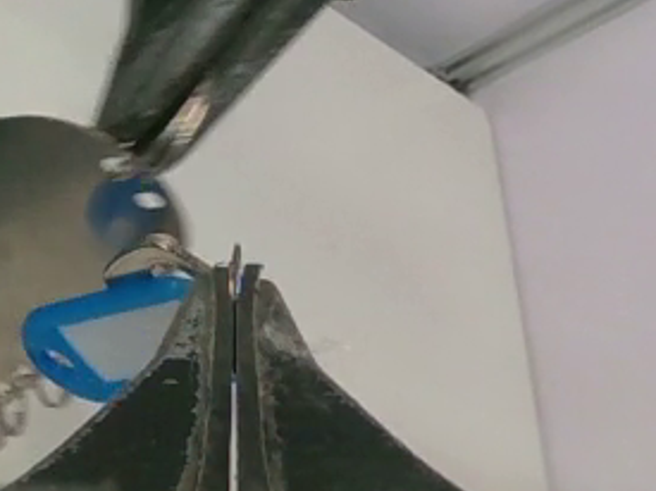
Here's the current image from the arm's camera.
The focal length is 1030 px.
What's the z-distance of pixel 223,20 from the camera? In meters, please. 0.163 meters.
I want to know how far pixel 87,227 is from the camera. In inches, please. 6.4 inches.
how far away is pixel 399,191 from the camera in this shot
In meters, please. 0.863 meters.
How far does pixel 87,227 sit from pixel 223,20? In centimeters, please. 4.0 centimeters.
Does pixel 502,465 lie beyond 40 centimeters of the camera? Yes.
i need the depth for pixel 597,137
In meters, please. 0.954 meters.
